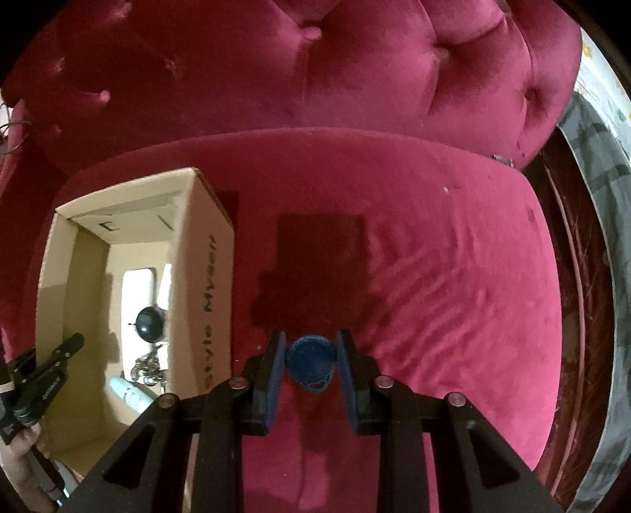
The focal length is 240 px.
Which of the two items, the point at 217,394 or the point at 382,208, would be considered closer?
the point at 217,394

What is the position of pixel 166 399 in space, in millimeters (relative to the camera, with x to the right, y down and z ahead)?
(-48, 42, 62)

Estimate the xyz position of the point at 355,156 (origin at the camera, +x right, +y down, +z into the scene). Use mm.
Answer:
(58, -152, 288)

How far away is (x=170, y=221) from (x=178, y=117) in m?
0.209

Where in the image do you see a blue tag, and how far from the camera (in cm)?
(310, 362), 11.5 cm

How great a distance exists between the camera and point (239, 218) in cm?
26.7

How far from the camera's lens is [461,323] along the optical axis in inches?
9.16

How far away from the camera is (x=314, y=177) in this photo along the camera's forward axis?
27.9 cm

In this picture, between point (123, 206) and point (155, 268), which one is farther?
point (155, 268)

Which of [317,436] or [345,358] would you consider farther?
[317,436]

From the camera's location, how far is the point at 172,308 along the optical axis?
129 mm

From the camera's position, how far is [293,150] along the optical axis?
29.5cm

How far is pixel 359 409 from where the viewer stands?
2.59 inches

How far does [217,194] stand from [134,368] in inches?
9.19

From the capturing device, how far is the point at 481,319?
23.2 cm

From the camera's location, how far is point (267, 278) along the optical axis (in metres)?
0.249

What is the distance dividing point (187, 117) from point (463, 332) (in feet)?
1.577

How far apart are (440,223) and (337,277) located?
0.474 ft
